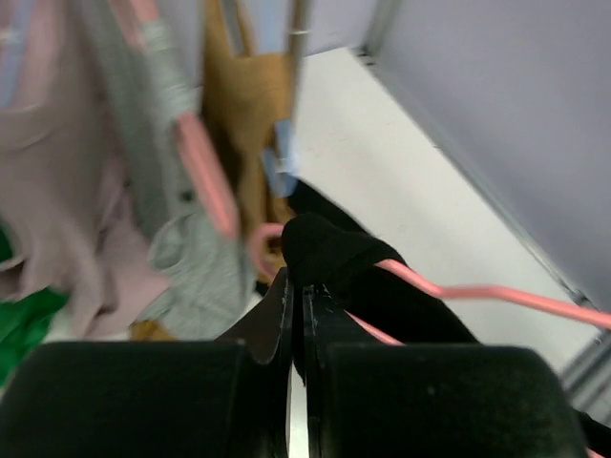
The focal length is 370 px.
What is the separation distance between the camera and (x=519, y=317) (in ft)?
1.851

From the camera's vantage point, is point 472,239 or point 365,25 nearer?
point 472,239

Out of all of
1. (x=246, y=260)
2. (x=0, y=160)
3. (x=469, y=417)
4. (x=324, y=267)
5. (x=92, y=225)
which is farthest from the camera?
(x=246, y=260)

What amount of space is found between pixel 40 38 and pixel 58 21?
0.022m

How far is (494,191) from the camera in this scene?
0.705m

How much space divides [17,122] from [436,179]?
600 mm

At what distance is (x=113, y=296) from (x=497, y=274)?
1.812ft

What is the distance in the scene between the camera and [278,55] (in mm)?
224

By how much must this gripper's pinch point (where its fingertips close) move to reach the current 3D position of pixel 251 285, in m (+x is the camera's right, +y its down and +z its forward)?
(-0.068, 0.048, 0.320)

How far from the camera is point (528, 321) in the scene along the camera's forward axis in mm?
564

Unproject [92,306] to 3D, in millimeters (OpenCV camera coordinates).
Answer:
(-235, 81, 404)

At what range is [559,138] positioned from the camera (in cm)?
58.3

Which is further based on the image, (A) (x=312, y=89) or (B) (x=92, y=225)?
(A) (x=312, y=89)

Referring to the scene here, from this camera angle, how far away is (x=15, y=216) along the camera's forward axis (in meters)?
0.240

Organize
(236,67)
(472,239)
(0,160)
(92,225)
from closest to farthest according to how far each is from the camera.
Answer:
(0,160)
(236,67)
(92,225)
(472,239)

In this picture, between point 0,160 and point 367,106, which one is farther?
point 367,106

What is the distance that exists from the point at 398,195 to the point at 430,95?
0.269m

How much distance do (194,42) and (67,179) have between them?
0.391 m

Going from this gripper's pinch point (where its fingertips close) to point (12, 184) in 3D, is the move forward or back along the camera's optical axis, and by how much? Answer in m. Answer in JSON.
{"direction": "forward", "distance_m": 0.072}

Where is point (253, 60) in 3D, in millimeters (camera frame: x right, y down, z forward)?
(-33, -108, 232)

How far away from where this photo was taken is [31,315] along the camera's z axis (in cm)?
41.8

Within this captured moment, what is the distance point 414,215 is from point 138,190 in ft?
1.374

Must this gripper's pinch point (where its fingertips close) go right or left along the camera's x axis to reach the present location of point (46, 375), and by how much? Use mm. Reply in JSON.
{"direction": "left", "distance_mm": 21}

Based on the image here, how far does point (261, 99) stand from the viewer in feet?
0.760

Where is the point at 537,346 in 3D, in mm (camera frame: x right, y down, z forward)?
(342, 170, 546)

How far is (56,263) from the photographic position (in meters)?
0.320

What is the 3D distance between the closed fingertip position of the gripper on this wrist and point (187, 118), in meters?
0.100
